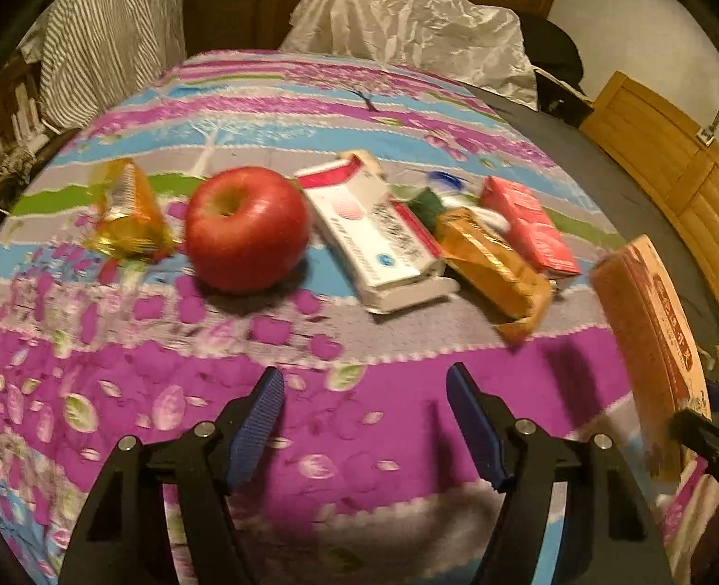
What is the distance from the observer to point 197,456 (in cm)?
6.0

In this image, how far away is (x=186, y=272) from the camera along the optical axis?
0.538ft

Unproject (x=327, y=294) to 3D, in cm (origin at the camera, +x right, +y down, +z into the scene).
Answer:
(-2.0, 0.1, 17.6)

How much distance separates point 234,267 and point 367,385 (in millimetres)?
90

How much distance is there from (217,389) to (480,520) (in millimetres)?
145

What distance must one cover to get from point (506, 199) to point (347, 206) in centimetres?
15.5

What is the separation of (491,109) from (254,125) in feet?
2.298

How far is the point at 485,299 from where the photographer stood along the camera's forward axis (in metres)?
0.196

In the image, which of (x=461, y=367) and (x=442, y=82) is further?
(x=442, y=82)

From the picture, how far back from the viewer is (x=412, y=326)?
172mm

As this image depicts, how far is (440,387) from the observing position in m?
0.147

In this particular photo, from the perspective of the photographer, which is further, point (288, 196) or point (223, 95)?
point (223, 95)

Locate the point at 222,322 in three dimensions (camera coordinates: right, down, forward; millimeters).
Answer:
(-77, 16, 149)

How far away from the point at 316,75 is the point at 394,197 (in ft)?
1.830

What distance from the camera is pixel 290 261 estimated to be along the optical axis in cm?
15.4

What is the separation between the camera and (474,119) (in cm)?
51.3

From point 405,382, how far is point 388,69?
93.4 cm

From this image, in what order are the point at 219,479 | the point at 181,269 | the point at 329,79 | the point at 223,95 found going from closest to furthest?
the point at 219,479 → the point at 181,269 → the point at 223,95 → the point at 329,79

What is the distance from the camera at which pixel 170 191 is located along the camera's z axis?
0.685 ft

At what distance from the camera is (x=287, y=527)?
0.291 feet

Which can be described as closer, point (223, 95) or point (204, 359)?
point (204, 359)

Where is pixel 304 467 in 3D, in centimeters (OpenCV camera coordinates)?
(-2.5, 7.6, 10.9)

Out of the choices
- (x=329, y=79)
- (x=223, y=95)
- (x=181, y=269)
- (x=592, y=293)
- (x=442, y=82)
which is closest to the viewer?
(x=181, y=269)
